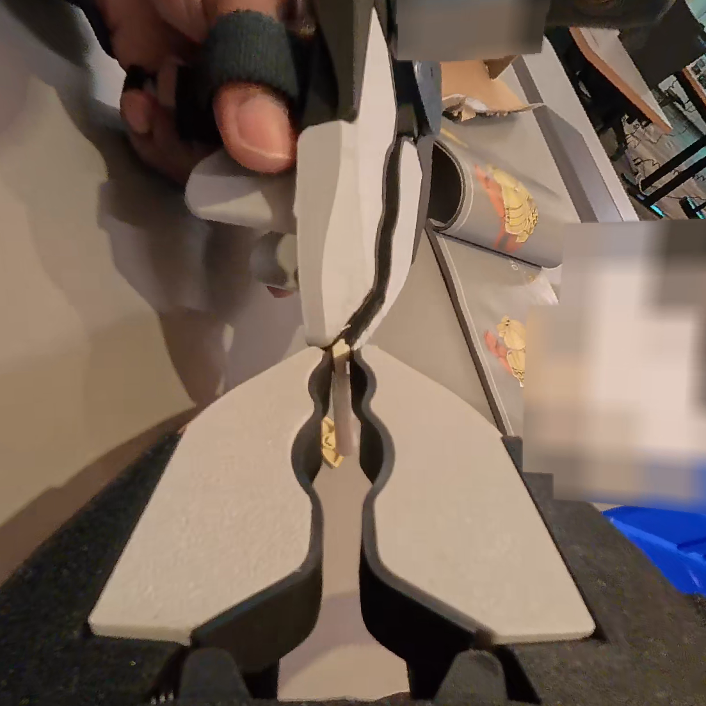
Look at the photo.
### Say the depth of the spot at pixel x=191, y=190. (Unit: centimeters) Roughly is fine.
16 centimeters

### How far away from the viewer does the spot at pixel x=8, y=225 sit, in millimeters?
173 millimeters

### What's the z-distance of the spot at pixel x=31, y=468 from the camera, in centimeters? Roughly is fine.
14 centimeters

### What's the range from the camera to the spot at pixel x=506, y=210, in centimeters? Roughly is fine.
35 centimeters

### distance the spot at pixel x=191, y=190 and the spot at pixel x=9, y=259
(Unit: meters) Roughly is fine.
0.07 meters

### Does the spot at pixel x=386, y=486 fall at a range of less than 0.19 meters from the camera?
yes

